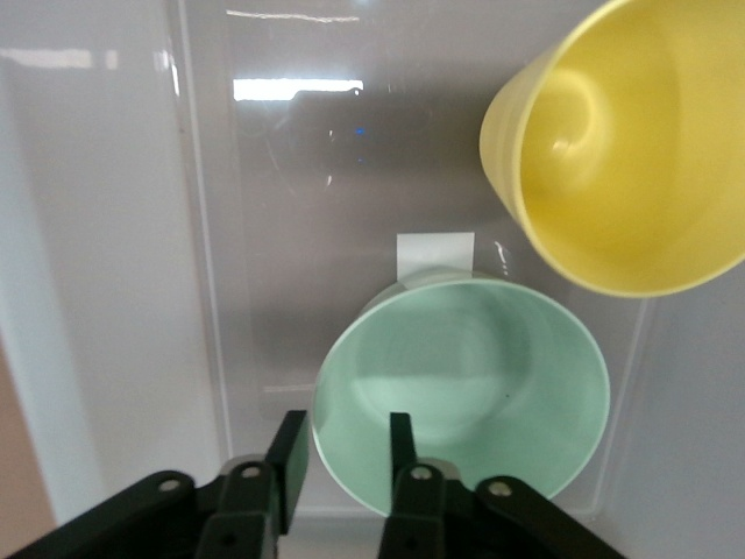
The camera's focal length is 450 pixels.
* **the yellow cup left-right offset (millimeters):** right: 108
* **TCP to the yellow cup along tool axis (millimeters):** 31
